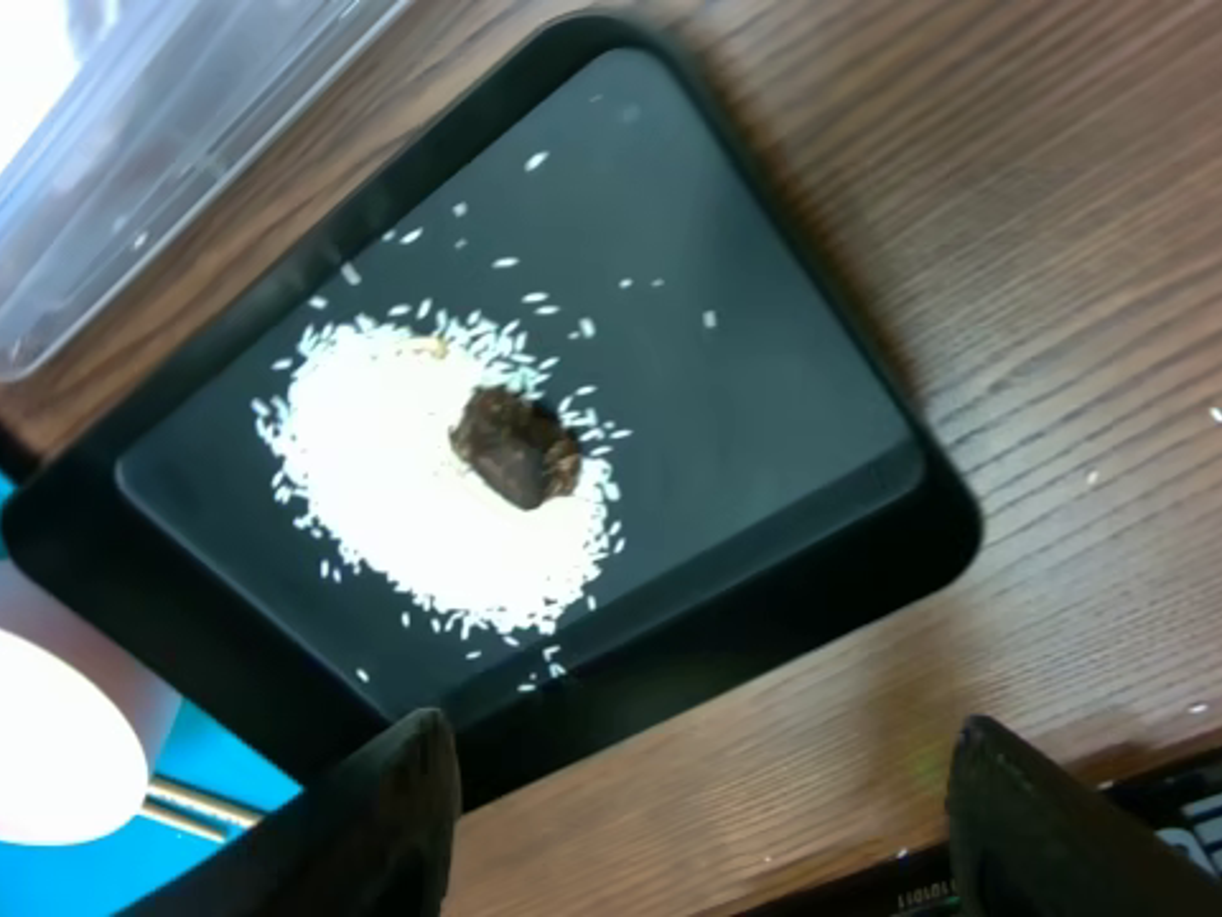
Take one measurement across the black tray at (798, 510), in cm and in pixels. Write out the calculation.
Actual span ≈ 19.6 cm
Edge pixels: (295, 248), (694, 704)
Apparent span = √((694 − 295)² + (704 − 248)²) = 606 px
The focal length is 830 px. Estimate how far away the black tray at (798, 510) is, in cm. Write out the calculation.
Depth = focal length × actual span ÷ apparent span = 830 × 19.6 ÷ 606 = 26.8 cm
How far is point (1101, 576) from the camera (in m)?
0.293
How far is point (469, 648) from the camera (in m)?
0.326
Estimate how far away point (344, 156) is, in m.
0.238
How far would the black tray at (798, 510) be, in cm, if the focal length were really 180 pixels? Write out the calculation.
Depth = focal length × actual span ÷ apparent span = 180 × 19.6 ÷ 606 = 5.8 cm
